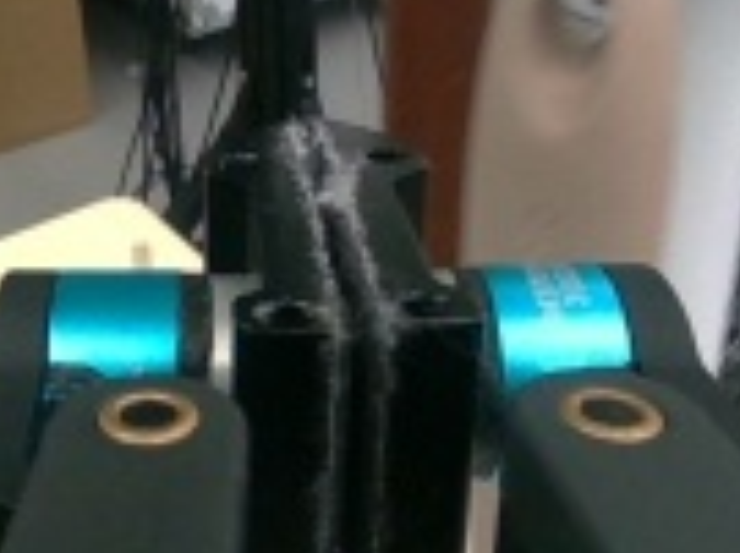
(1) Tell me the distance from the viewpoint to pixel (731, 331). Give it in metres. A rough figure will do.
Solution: 1.72 m.
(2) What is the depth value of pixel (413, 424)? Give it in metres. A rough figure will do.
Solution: 0.08 m.
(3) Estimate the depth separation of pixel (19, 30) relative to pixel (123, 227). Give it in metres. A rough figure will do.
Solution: 1.18 m.
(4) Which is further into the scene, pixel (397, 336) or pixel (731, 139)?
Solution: Pixel (731, 139).
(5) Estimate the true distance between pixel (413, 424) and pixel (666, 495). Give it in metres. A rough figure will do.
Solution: 0.02 m.
